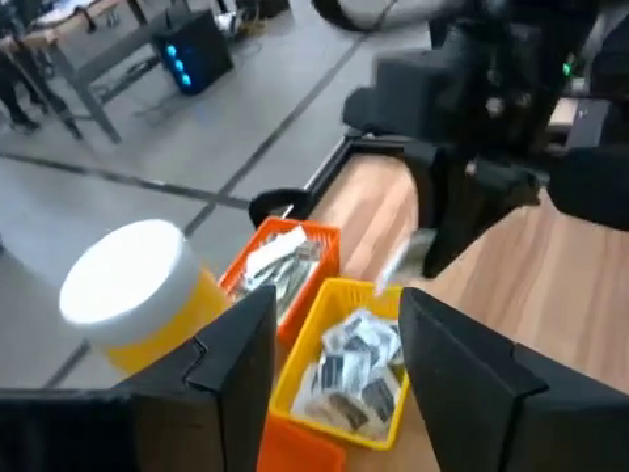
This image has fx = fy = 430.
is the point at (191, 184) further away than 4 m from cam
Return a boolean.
False
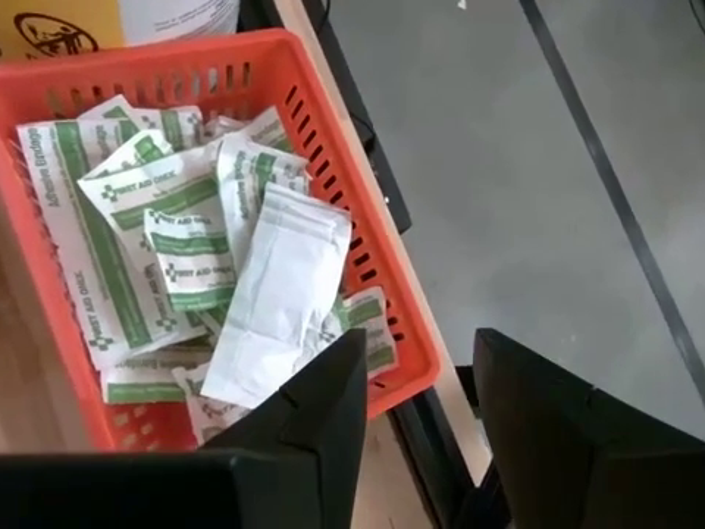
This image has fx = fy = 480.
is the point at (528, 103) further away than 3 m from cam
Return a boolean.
False
